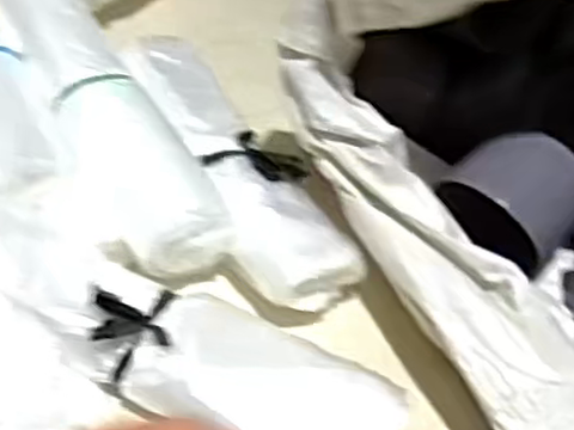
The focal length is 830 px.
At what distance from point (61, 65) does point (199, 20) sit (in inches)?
11.92

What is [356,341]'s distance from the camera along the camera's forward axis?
0.680 meters

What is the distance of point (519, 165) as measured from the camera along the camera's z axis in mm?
709

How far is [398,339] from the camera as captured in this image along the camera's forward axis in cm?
68.7

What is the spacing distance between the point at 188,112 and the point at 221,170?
9.4cm

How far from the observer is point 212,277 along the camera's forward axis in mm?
708

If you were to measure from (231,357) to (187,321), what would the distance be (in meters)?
0.047

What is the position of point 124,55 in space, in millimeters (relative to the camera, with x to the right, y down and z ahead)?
(-163, -160, 827)

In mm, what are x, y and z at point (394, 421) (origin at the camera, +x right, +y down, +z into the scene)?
(72, 141, 576)

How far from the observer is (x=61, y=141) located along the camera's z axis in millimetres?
708

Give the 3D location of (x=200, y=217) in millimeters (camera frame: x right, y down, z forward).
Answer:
(-69, 2, 656)

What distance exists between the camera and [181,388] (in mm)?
566

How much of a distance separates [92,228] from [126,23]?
36.8cm

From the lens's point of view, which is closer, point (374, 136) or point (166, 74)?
point (374, 136)

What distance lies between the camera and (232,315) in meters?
0.617

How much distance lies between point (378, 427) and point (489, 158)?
0.877 ft

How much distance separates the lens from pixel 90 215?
0.705m

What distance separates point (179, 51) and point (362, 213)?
1.021 ft

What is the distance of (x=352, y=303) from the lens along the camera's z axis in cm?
70.8
